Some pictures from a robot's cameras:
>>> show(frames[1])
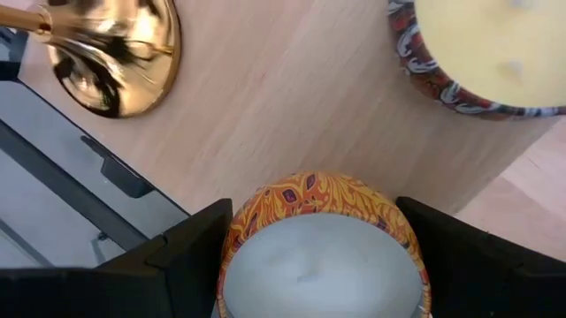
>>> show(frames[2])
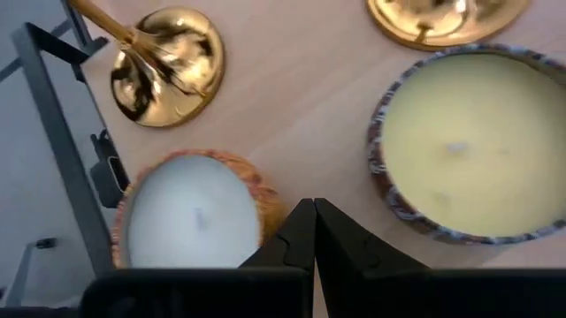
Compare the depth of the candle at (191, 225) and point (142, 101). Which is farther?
point (142, 101)
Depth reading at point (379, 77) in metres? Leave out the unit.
0.126
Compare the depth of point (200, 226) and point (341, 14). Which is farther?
point (341, 14)
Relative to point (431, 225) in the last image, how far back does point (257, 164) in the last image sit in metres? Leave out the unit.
0.051
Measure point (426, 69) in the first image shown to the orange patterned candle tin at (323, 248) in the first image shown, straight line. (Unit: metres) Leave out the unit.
0.051
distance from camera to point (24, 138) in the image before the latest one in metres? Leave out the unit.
0.107
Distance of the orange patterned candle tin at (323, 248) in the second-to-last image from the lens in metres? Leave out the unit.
0.075
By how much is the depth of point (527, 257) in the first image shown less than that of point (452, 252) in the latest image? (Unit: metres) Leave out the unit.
0.048
